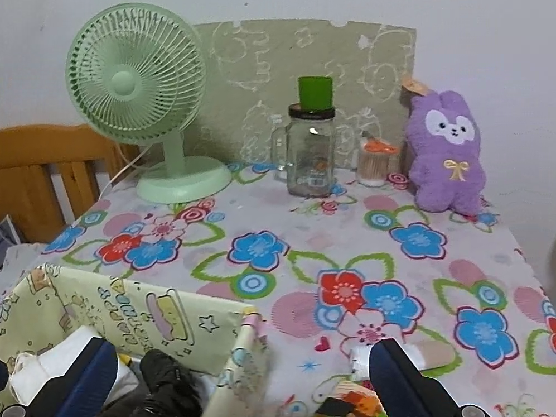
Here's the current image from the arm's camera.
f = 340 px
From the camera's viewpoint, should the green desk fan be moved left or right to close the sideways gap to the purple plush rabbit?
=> right
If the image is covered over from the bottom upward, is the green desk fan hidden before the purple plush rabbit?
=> no
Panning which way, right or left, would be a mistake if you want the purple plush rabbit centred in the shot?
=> left
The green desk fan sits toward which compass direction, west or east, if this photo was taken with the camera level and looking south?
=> east
